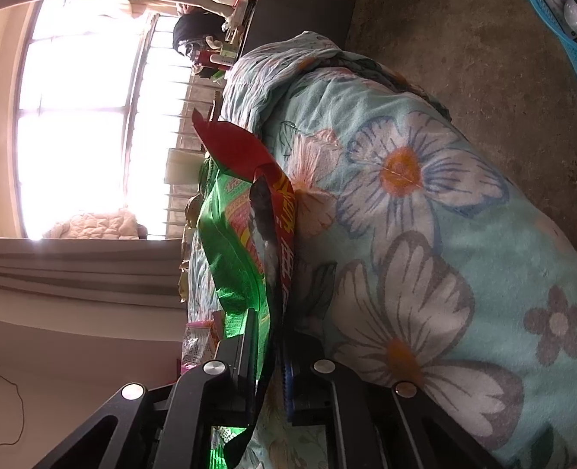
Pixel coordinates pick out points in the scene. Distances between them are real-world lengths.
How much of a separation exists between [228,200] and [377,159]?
0.075 meters

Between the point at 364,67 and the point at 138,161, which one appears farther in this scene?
the point at 138,161

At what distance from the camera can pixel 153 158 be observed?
2.142 metres

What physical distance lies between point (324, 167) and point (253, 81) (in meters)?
0.185

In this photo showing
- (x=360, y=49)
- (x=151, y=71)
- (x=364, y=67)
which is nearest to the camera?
(x=364, y=67)

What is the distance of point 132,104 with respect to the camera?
181.1 centimetres

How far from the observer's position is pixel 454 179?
6.8cm

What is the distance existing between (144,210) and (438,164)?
106.84 inches

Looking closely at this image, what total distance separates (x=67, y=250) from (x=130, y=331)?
2.097 feet

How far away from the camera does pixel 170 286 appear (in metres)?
1.581

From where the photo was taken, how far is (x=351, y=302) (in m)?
0.093

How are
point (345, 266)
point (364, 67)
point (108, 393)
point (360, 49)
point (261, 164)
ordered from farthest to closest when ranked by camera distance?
point (108, 393)
point (360, 49)
point (364, 67)
point (261, 164)
point (345, 266)

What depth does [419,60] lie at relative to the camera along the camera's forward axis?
592mm

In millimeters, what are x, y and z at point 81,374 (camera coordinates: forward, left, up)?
(1142, 1316, -889)

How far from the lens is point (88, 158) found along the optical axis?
194.1 cm

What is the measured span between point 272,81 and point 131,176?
8.108ft

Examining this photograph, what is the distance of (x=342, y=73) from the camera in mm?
150

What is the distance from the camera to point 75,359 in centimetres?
110.1

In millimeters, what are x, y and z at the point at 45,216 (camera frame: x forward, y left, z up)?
(1936, 2564, 251)

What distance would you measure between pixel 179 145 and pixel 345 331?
2461 millimetres

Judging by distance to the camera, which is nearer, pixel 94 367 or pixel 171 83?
pixel 94 367

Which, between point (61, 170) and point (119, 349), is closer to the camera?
point (119, 349)

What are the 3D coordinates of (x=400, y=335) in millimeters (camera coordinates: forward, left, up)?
(71, -35, -30)
